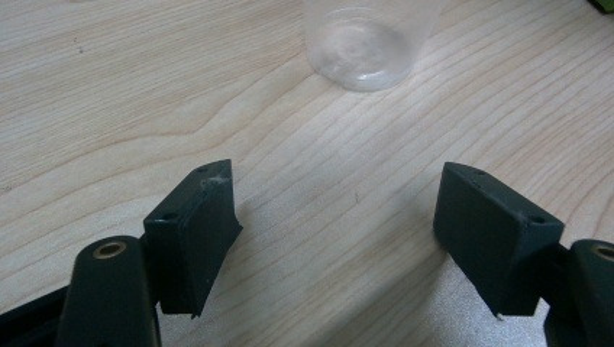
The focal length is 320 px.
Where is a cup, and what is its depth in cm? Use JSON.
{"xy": [365, 33], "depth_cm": 11.8}
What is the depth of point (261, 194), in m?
0.110
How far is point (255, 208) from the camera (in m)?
0.107
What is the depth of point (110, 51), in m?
0.144
